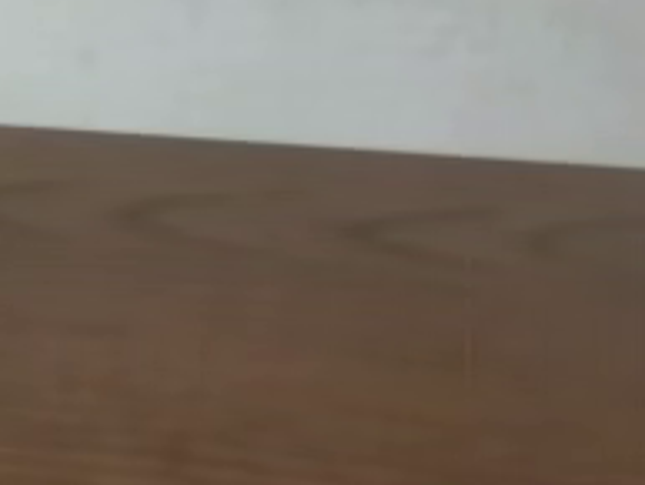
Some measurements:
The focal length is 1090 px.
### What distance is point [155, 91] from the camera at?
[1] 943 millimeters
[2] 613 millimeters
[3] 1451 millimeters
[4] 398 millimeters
2

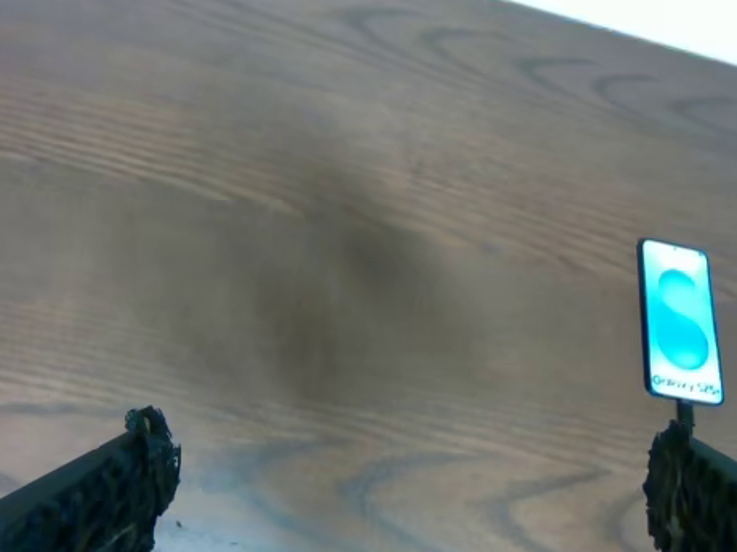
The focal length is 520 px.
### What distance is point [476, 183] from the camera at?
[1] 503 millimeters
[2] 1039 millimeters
1

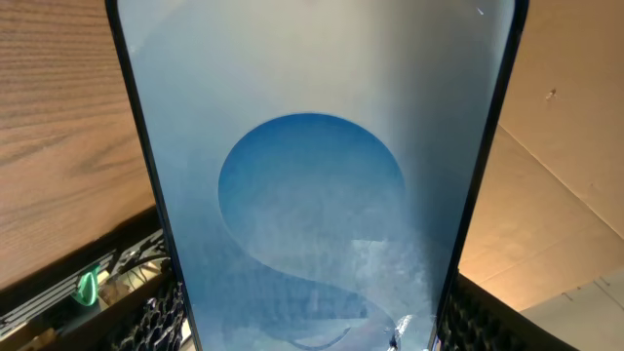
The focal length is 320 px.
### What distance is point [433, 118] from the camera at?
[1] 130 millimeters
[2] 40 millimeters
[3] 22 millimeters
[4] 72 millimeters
4

